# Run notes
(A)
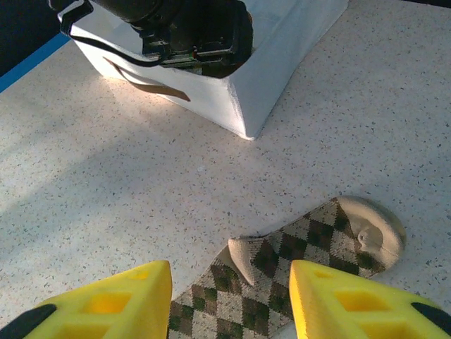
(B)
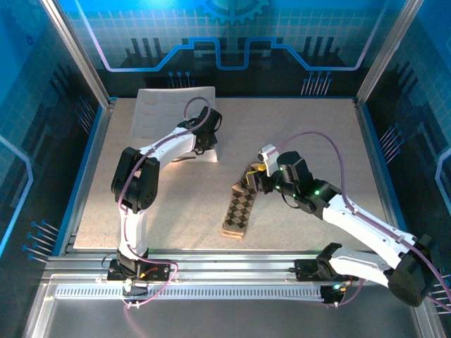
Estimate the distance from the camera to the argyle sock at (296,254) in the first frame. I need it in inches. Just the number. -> 10.5
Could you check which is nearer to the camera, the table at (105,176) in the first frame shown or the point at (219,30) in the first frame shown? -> point at (219,30) in the first frame shown
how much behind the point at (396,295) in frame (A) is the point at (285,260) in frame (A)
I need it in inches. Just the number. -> 7.9
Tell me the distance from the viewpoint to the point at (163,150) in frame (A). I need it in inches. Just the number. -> 14.8
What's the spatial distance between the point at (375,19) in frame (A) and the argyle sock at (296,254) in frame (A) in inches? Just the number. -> 15.5
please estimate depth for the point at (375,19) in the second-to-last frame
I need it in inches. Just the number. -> 16.9
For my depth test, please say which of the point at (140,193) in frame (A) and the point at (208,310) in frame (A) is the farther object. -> point at (140,193) in frame (A)
